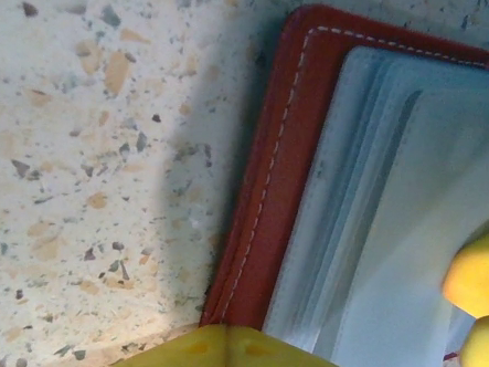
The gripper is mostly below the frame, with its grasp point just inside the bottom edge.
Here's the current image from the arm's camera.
[request] What is the full left/right, up/down, forward/back move of the jaws toward the red card holder @ (319, 34)?
Options: right by 15mm, down by 64mm, forward by 5mm | right by 15mm, up by 64mm, forward by 5mm
[reply] right by 15mm, up by 64mm, forward by 5mm
